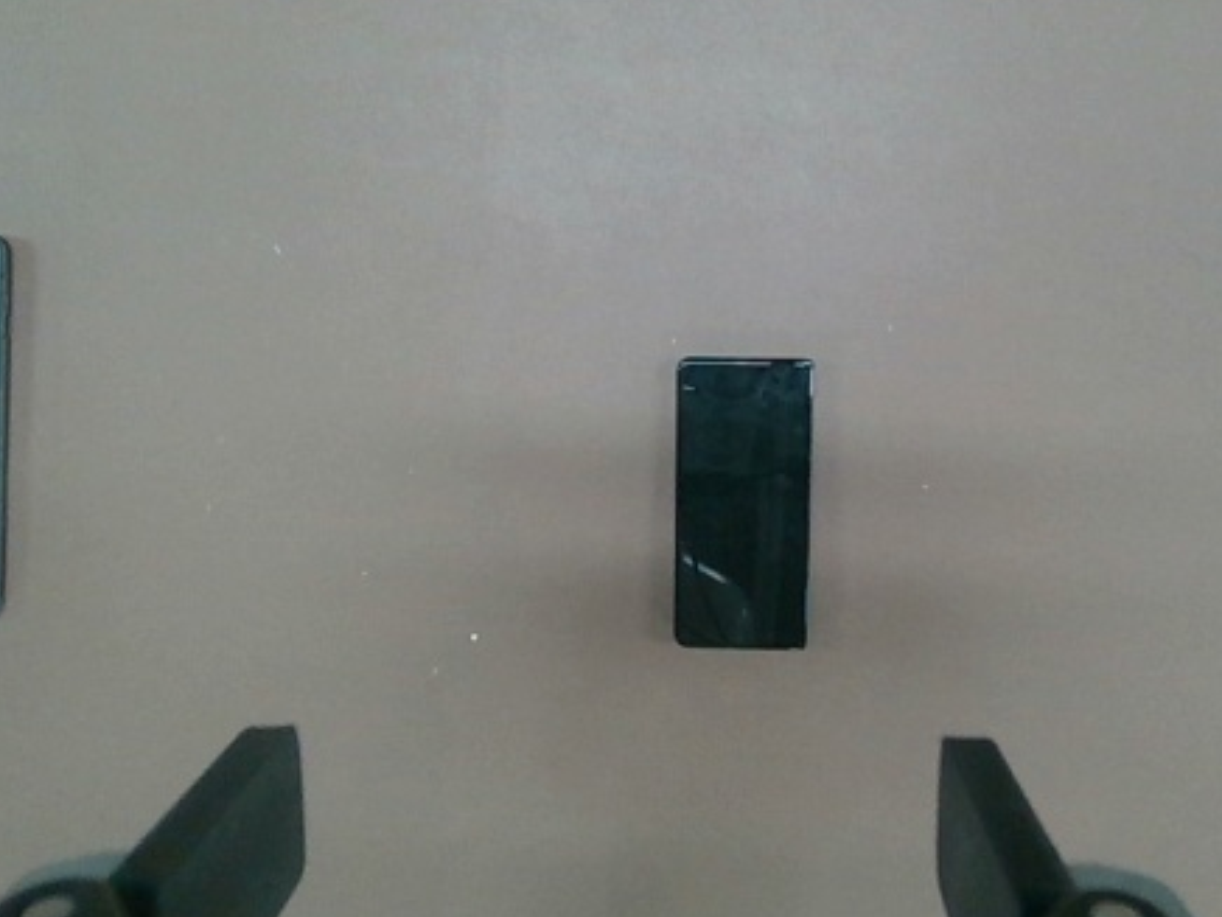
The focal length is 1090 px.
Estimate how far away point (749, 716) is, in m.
0.60
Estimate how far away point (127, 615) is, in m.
0.60
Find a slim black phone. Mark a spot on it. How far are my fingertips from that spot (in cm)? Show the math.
Where the fingertips would meet: pixel (630, 761), depth ~ 16.4 cm
Slim black phone: pixel (741, 405), depth ~ 57.3 cm
Forward = object depth - fingertip depth = 57.3 - 16.4 = 40.9 cm
Right of the fingertips ~ 3.1 cm
Down from the fingertips ~ -3.9 cm
Straight-line distance = sqrt(forward**2 + right**2 + down**2) = sqrt(40.9**2 + 3.1**2 + (-3.9)**2) = 41.2 cm
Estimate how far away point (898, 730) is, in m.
0.60
